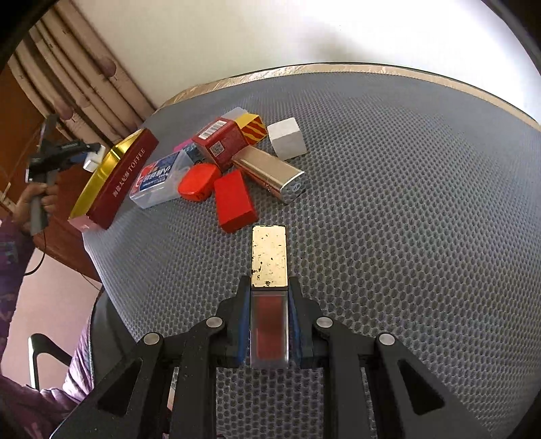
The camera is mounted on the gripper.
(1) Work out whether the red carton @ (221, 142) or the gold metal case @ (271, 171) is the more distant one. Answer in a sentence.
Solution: Out of the red carton @ (221, 142) and the gold metal case @ (271, 171), the one further from the camera is the red carton.
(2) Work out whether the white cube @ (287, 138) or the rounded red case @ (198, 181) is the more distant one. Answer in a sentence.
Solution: Out of the white cube @ (287, 138) and the rounded red case @ (198, 181), the one further from the camera is the rounded red case.
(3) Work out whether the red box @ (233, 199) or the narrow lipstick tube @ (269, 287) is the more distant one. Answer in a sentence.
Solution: Out of the red box @ (233, 199) and the narrow lipstick tube @ (269, 287), the one further from the camera is the red box.
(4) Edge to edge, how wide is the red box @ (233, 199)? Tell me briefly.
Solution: The breadth of the red box @ (233, 199) is about 3.6 cm.
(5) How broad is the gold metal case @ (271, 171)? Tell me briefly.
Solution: The gold metal case @ (271, 171) is roughly 3.1 cm across.
